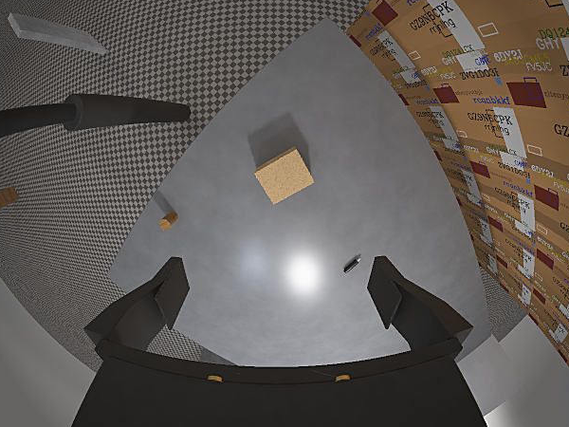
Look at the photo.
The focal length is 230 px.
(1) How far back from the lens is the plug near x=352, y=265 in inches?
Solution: 18.7
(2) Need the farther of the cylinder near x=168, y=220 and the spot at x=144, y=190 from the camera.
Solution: spot at x=144, y=190
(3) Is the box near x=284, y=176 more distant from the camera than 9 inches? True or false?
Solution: True.
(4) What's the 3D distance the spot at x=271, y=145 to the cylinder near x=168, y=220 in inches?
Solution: 9.4
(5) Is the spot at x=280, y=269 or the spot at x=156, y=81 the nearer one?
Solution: spot at x=280, y=269
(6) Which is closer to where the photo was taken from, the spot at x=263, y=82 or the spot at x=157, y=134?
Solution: spot at x=263, y=82
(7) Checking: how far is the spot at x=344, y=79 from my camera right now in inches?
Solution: 13.5
